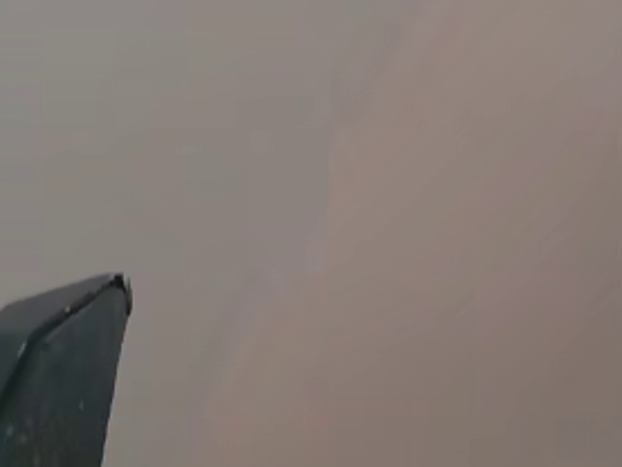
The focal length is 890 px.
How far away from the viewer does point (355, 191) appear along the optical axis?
1.121 ft

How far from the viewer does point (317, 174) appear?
35.2 centimetres

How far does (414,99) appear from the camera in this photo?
0.36 meters

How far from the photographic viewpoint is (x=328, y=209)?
340mm

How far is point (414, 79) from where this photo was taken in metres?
0.37

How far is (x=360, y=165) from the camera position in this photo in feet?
1.14

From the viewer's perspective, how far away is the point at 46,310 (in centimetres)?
8.7
